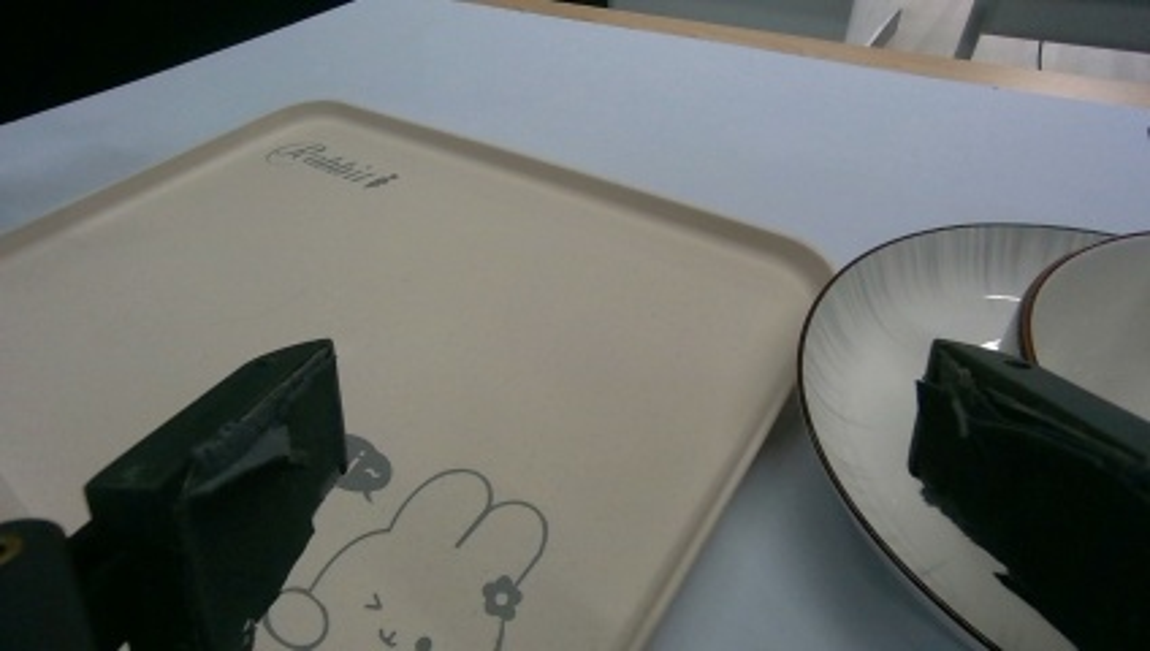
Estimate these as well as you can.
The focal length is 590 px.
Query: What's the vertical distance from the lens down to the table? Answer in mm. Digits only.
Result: 173
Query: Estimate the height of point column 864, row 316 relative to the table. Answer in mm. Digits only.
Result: 19
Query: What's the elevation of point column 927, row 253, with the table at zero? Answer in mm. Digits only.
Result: 28
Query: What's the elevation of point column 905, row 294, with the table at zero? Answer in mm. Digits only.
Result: 18
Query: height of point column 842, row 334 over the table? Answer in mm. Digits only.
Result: 20
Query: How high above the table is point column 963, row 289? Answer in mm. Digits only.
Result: 16
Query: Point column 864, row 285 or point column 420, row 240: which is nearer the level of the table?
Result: point column 420, row 240
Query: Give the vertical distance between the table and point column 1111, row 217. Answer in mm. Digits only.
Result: 0
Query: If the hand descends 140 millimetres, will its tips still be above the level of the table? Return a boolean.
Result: False.
